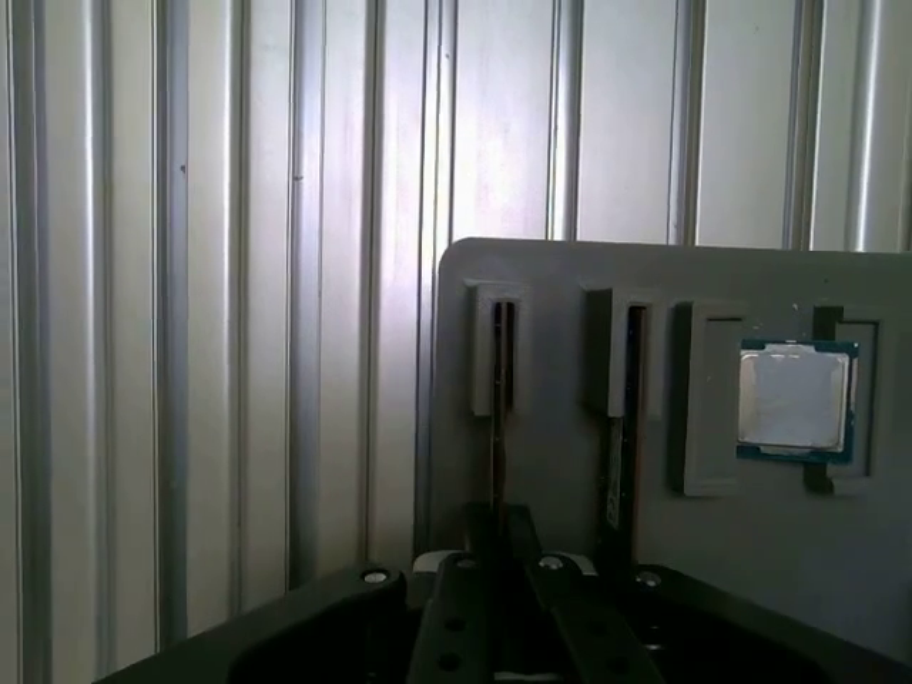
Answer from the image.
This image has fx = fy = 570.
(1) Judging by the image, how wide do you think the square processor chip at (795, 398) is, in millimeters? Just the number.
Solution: 33
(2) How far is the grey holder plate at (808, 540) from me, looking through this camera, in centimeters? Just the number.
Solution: 17.7
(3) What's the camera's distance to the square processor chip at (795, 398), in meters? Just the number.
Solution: 0.167
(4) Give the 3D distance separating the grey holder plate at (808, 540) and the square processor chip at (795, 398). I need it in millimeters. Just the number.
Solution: 49
